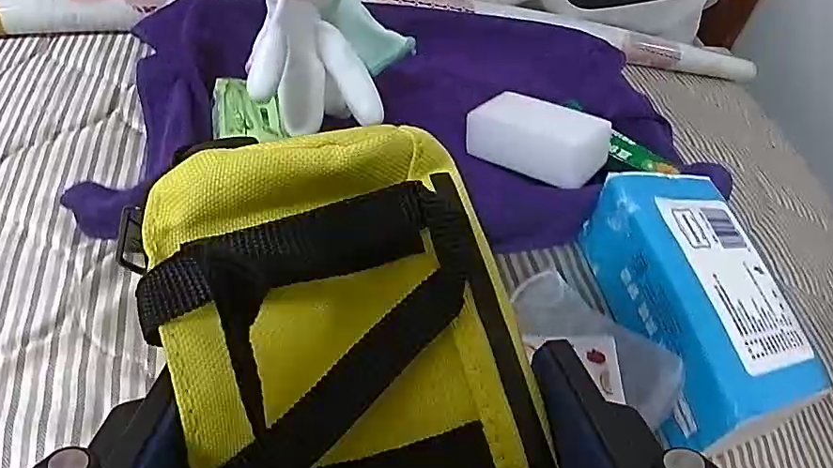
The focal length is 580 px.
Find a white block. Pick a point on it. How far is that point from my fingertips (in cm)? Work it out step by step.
Where the fingertips would meet: at (373, 351), depth: about 13.1 cm
White block: at (553, 143), depth: about 32.8 cm
Forward = object depth - fingertip depth = 32.8 - 13.1 = 19.7 cm
Right of the fingertips: about 10.5 cm
Down from the fingertips: about -6.8 cm
Total distance = sqrt(forward^2 + right^2 + down^2) = sqrt(19.7^2 + 10.5^2 + (-6.8)^2) = 23.3 cm
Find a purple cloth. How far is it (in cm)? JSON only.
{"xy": [465, 58], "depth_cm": 45.3}
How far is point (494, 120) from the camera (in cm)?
35.3
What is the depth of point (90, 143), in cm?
32.5
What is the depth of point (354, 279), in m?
0.11
